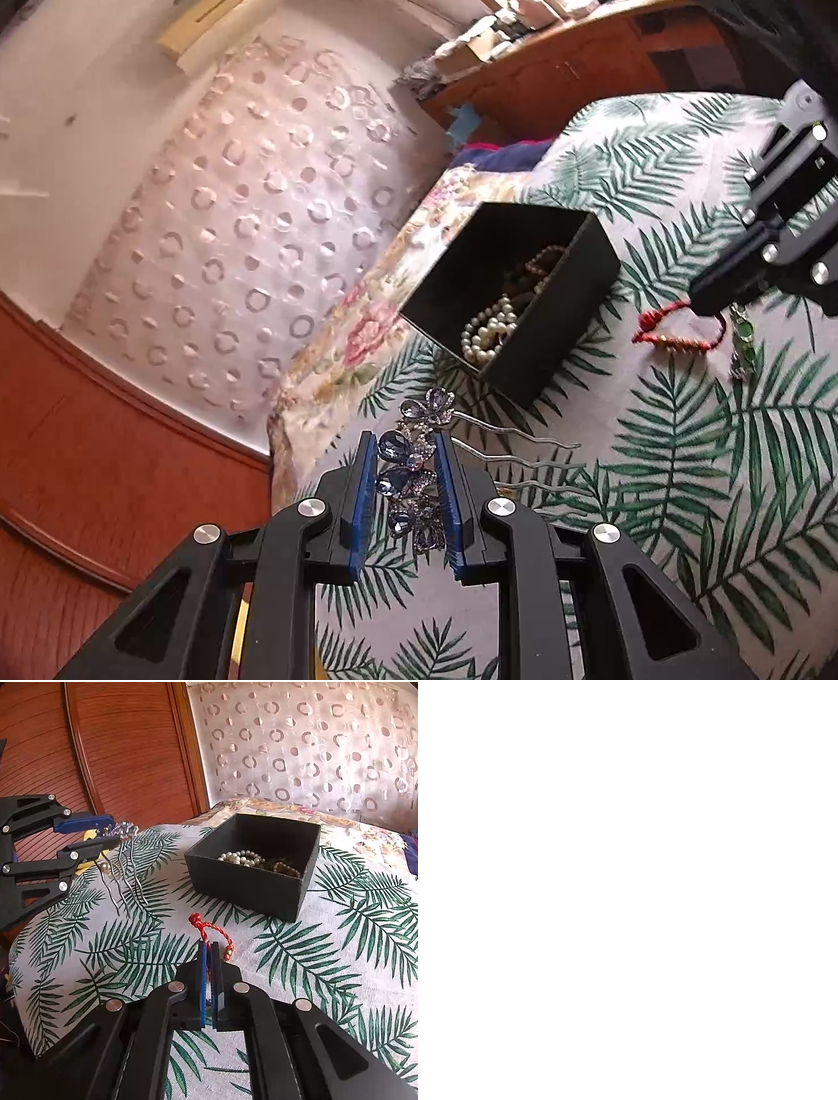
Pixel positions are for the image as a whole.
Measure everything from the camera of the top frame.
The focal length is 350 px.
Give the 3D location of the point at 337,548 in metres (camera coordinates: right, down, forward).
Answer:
(-0.018, 0.047, 0.067)

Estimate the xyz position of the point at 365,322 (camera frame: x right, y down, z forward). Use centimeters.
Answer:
(-18.6, -6.2, 119.9)

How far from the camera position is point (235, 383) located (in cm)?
193.7

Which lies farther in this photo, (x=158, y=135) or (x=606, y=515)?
(x=158, y=135)

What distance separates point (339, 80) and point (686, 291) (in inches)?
86.43

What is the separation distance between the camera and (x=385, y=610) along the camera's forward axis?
0.199 meters

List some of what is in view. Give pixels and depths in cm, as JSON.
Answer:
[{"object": "black open box", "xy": [576, 310], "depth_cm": 20.4}]

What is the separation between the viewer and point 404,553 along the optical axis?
22.1 cm

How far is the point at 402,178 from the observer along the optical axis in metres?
1.963

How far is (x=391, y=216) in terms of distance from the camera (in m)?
2.038

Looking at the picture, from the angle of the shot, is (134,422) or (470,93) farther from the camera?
(470,93)

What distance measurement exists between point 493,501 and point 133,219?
2.226 meters

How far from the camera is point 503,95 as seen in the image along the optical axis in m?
1.374

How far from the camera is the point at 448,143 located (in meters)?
1.681

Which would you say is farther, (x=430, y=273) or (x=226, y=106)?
(x=226, y=106)

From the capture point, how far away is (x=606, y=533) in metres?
0.063

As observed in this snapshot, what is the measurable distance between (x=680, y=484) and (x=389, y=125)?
2.211m

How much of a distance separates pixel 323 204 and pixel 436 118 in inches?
36.34
